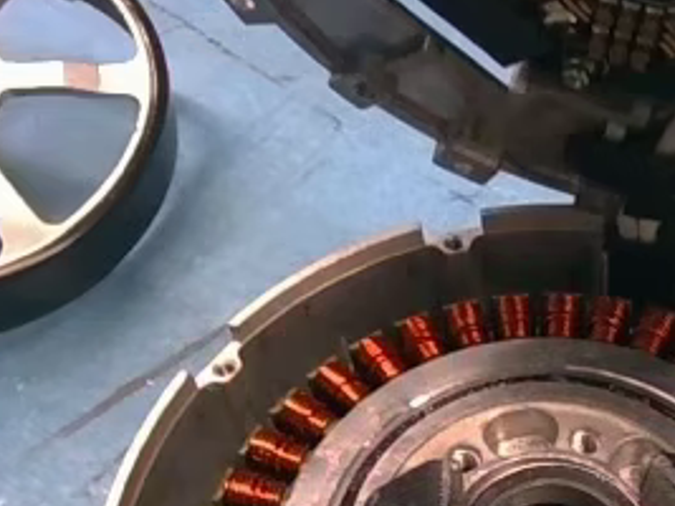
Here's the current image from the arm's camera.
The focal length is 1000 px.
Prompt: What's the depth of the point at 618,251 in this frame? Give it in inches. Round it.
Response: The photo places the point at 618,251 at a depth of 5 in.

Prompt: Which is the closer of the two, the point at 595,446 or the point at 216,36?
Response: Measured from the camera, the closer of the point at 595,446 and the point at 216,36 is the point at 595,446.

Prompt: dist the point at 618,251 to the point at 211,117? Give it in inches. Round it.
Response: The point at 211,117 lies at a distance from the point at 618,251 of about 4 in.

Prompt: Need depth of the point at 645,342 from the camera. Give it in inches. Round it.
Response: The distance between the camera and the point at 645,342 comes out to 5 in.

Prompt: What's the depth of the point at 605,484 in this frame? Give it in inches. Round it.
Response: Relative to the camera, the point at 605,484 sits at a depth of 4 in.

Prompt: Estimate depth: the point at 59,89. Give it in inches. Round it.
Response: Along the camera's viewing axis, the point at 59,89 is 7 in out.

